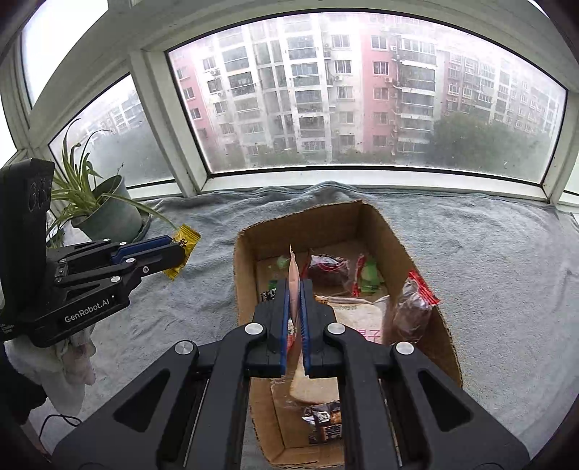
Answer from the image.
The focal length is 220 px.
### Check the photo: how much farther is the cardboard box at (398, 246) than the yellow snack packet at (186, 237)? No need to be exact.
0.04 meters

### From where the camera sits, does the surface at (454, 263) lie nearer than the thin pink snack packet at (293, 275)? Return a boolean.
false

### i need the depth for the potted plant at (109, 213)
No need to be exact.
0.30 meters

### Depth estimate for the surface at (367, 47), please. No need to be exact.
0.23 meters

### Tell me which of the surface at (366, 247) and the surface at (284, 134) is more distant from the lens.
the surface at (284, 134)

